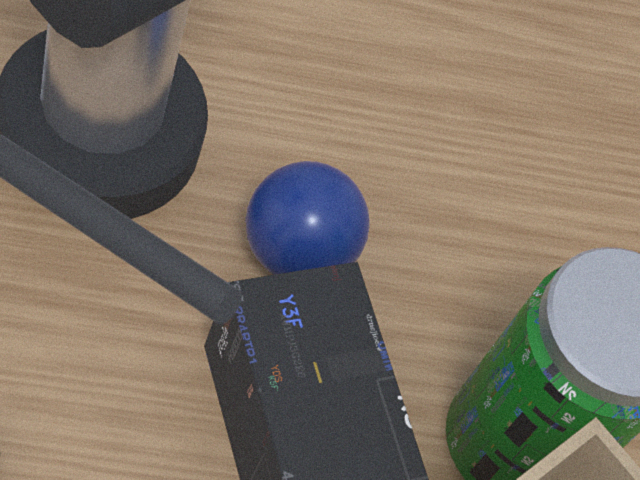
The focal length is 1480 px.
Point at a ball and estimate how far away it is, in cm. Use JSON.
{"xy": [306, 218], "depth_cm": 76.1}
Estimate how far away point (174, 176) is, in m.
0.79
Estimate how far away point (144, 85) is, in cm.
73.9
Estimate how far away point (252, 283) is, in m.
0.72
